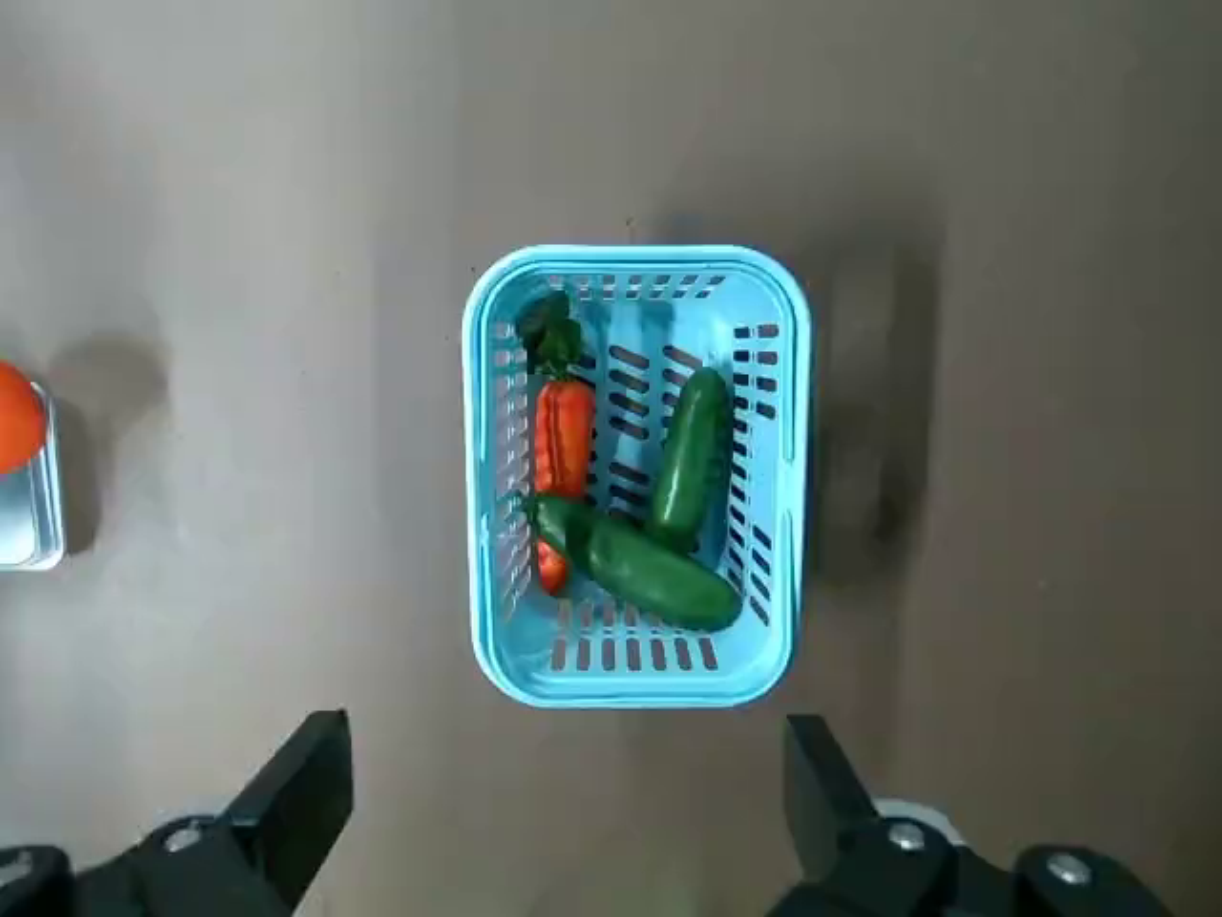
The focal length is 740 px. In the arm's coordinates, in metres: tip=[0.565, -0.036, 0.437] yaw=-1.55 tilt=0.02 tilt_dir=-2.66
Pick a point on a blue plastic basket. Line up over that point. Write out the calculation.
Blue plastic basket: at (659, 310)
Where the gripper would land: (599, 458)
Error right in the image ~ 0.047 m
Error up in the image ~ 0.114 m
Image right, in the arm's axes = (cos(yaw), sin(yaw)) = (cos(-1.55), sin(-1.55)) = (0.021, -1.000)
Image up, in the arm's axes = (-sin(yaw), cos(yaw)) = (1.000, 0.021)
Move = error right * image right + error up * image up = 0.047 * (0.021, -1.000) + 0.114 * (1.000, 0.021) = (0.115, -0.045) m
Target = tip + move = (0.565, -0.036) + (0.115, -0.045) = (0.680, -0.081) m
Length of the move = sqrt(0.115**2 + (-0.045)**2) = 0.123 m
Lined up before moving (within 0.02 m)? 0.123 >= 0.02, so no
